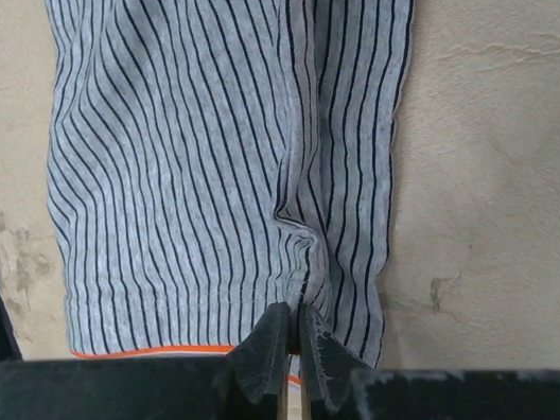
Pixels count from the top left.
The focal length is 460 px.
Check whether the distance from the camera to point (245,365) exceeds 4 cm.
yes
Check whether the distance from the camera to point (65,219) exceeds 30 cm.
no
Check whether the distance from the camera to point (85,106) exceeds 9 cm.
yes
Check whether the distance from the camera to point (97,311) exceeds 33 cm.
no
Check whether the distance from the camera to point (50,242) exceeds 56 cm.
no
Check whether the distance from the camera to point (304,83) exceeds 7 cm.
yes
